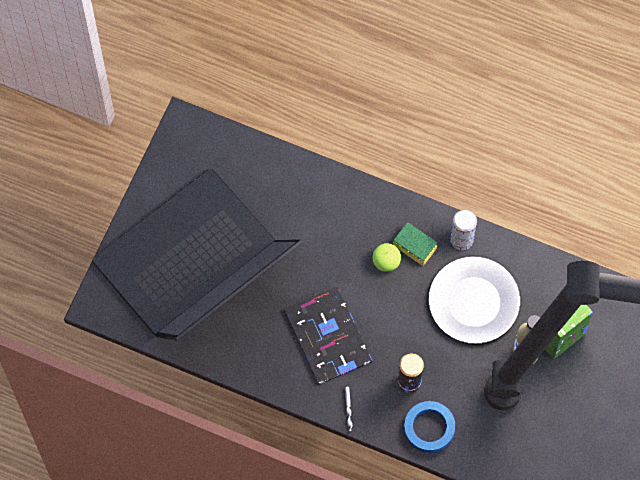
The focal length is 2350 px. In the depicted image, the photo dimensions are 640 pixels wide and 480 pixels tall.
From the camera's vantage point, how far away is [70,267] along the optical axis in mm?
6199

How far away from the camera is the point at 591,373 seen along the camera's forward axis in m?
5.311

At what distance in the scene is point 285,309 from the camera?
535.2cm

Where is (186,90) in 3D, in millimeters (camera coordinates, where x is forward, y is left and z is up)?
(6374, 362, 405)

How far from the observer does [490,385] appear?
5.265 metres

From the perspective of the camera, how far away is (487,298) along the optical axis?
5368 mm

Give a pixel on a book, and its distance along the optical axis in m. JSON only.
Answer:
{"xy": [328, 335], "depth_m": 5.331}

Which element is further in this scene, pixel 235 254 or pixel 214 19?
pixel 214 19

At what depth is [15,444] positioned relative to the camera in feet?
19.794

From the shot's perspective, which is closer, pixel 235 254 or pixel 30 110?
pixel 235 254

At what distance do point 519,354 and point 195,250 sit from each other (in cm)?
85.2

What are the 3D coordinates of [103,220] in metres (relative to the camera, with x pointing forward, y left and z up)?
(6.244, 0.575, 0.052)

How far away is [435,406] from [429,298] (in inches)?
10.11

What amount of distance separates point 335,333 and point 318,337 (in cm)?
4.0

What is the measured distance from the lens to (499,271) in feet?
17.644

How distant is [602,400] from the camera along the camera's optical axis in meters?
5.289

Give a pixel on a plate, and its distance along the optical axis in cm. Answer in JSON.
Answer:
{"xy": [474, 299], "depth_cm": 536.7}

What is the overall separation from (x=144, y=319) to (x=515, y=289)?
33.35 inches

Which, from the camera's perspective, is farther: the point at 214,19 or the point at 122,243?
the point at 214,19
